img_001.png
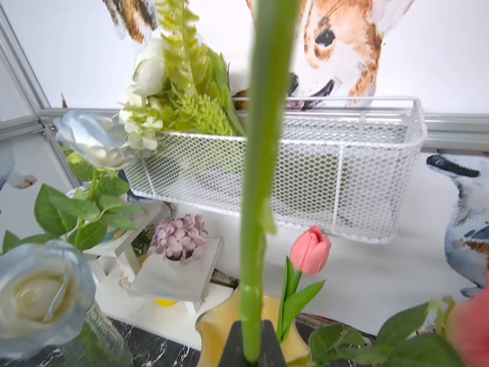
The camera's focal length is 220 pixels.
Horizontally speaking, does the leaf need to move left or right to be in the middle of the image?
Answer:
left
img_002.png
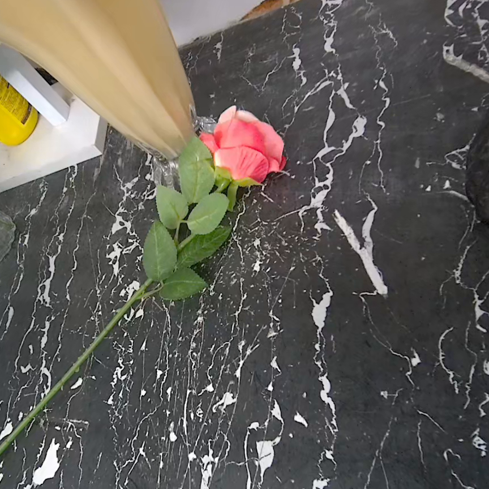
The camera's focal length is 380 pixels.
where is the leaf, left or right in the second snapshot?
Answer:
left
